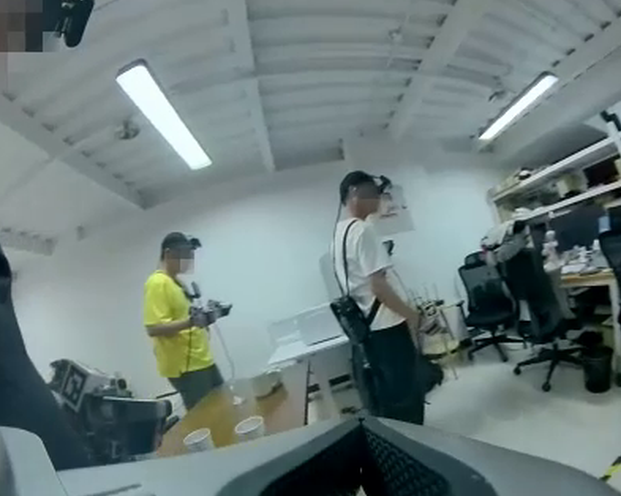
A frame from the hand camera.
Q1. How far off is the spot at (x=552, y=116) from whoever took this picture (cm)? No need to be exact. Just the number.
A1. 195

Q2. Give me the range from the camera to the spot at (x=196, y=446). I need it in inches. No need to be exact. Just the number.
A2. 18

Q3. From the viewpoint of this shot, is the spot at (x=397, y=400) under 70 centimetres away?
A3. no

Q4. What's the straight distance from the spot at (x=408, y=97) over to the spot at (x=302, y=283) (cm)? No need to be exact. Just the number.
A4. 228

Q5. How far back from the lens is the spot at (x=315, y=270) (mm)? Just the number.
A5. 2675

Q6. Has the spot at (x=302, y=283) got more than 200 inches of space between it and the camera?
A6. no

